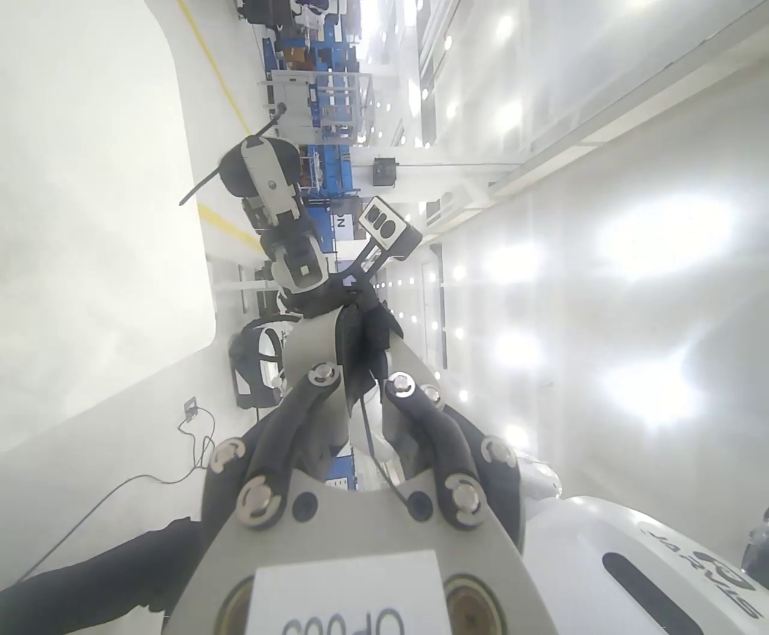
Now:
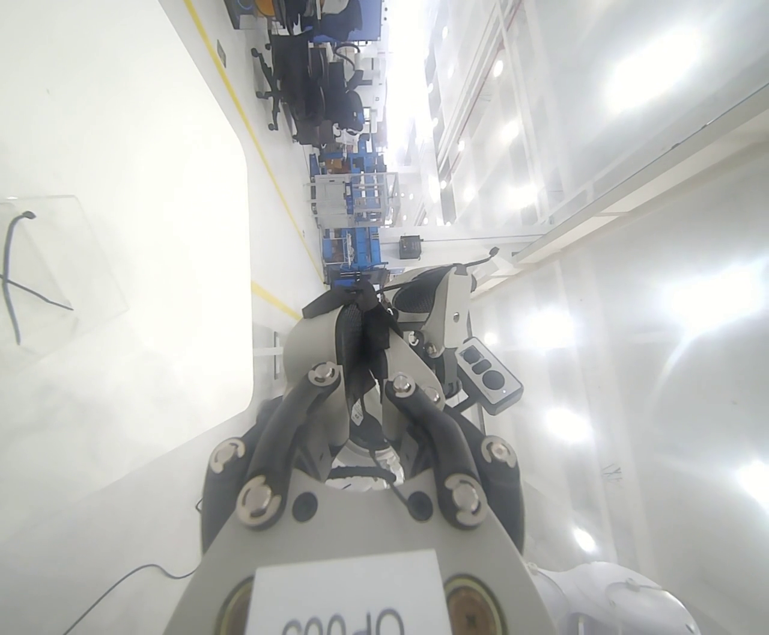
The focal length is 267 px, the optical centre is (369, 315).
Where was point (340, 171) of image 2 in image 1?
[302, 66]
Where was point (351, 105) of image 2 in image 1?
out of view
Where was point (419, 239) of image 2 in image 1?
[395, 163]
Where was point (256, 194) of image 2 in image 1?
[198, 94]
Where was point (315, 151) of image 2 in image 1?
[269, 35]
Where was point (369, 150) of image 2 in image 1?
[338, 39]
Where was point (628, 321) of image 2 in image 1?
[584, 256]
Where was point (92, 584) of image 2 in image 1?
[91, 492]
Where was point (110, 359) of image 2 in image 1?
[51, 302]
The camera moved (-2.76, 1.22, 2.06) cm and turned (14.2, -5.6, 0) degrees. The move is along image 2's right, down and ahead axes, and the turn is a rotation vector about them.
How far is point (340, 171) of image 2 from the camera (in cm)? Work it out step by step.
In image 1: (302, 66)
Lens distortion: small
Corrected for the turn = (302, 66) rotated by (-14.2, 5.6, 0) degrees = (338, 171)
Disparity in x = 338 - 340 = -2 px, too small to triangulate
Depth by eye ~ 586.0 cm
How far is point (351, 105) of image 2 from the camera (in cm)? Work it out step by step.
In image 1: out of view, so can't triangulate
Depth by eye ~ 332.0 cm
